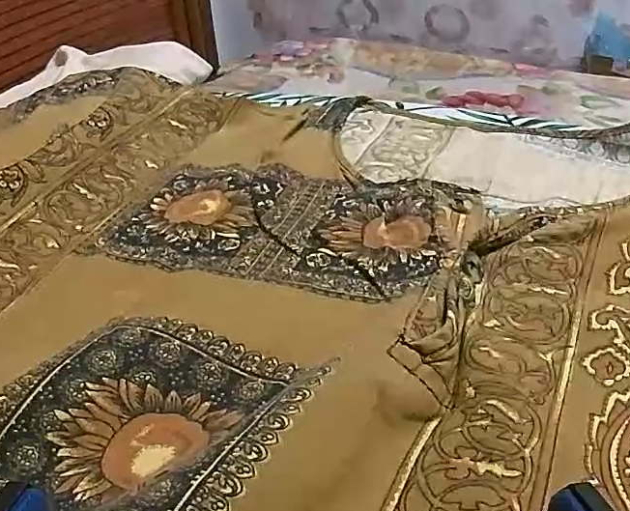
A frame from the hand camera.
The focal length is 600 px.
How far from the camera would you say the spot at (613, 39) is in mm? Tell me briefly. That's 1730 mm.
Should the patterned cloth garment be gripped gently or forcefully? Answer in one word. Gently
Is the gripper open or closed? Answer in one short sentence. The gripper is open.
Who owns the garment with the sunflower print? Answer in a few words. Can't tell from the photo.
